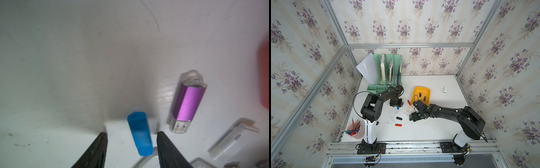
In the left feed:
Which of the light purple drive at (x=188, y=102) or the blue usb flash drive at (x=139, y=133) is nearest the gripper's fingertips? Considering the light purple drive at (x=188, y=102) and the blue usb flash drive at (x=139, y=133), the one nearest the gripper tips turns out to be the blue usb flash drive.
